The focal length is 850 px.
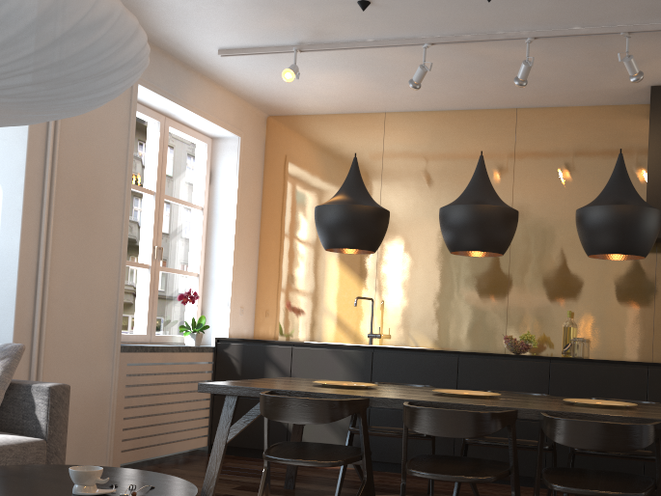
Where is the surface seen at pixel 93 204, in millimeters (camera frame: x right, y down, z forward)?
(-1413, -257, 5200)

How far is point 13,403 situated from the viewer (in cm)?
405

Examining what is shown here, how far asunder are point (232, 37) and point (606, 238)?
2.75 metres

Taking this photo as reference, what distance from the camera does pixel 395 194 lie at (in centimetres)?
691

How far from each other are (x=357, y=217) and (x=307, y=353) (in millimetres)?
2054

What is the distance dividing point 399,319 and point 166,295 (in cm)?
4740

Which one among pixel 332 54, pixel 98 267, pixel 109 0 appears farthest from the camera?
pixel 332 54

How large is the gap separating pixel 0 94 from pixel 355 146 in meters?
5.18

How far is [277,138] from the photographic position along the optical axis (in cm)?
735

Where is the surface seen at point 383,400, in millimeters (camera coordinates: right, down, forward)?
(245, 705, 3892)

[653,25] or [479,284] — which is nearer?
[653,25]

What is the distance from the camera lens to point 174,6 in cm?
505

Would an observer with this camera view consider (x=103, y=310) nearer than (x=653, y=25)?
No

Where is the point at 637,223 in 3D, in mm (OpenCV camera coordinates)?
(1445, -116, 3962)

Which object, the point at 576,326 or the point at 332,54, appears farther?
the point at 576,326

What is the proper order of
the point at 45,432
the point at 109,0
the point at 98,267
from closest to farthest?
the point at 109,0 → the point at 45,432 → the point at 98,267

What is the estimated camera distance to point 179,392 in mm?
6205

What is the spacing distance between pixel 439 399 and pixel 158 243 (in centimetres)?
300

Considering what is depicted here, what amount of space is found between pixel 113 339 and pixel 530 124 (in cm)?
349

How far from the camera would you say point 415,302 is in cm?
675

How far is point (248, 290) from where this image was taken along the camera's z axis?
7.12 m

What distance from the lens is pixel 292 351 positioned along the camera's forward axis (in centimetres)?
631

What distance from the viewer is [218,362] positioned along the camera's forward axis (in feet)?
21.4
